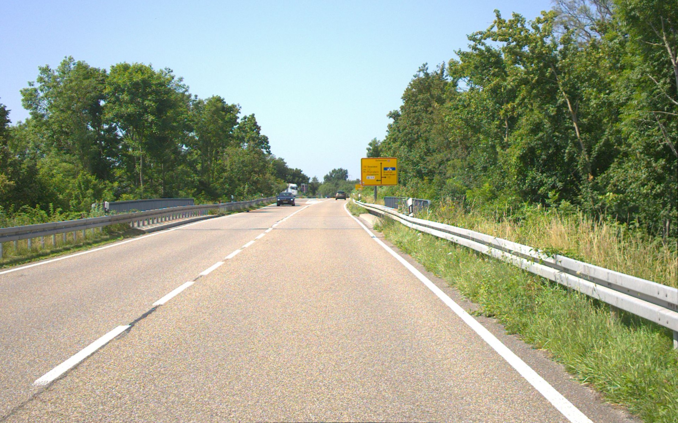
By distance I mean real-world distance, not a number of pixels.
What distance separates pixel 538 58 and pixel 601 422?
28749 mm

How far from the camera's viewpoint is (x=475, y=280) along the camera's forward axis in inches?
682

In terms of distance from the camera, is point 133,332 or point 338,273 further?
point 338,273

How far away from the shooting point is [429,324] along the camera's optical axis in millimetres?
13524

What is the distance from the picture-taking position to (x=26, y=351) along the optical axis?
11234mm

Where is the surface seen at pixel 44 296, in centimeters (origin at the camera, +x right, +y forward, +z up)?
(-414, 1715, -126)

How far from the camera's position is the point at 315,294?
56.1 ft

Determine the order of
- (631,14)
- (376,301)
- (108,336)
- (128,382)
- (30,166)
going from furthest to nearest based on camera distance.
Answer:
(30,166)
(631,14)
(376,301)
(108,336)
(128,382)

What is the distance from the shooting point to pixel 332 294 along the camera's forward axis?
56.1 ft

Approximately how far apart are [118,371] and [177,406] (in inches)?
67.7

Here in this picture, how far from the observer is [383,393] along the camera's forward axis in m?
8.99

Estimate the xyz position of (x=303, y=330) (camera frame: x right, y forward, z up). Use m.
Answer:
(-0.36, 12.88, -1.30)

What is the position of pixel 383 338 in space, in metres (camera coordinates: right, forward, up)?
(0.47, 12.16, -1.32)

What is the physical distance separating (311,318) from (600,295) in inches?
154

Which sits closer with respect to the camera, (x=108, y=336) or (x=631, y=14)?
(x=108, y=336)

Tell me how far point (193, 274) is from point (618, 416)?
14.1 meters

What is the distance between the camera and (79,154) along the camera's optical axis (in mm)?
79886

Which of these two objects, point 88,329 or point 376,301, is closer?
point 88,329

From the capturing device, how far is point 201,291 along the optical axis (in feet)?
58.5

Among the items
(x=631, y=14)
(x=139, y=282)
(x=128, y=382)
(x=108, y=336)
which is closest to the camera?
(x=128, y=382)

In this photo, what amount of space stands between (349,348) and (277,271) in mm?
11029

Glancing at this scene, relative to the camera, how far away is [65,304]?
1589 cm

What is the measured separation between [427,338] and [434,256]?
38.5 ft
